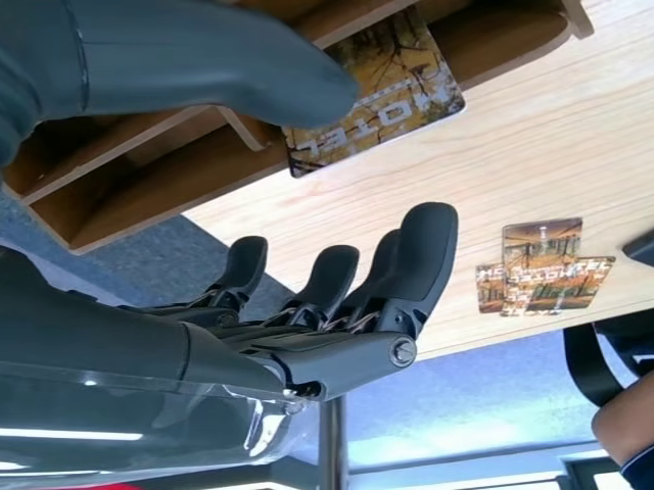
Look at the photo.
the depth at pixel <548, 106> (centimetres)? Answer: I'd say 27.6 cm.
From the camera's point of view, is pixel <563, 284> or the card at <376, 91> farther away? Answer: My answer is pixel <563, 284>.
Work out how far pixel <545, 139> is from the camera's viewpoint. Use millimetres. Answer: Looks like 296 mm.
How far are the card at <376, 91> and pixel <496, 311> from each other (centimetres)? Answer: About 35.4 cm.
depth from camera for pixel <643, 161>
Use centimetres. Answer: 31.7 cm, roughly.
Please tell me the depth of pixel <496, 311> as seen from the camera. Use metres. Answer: 0.451 m, roughly.
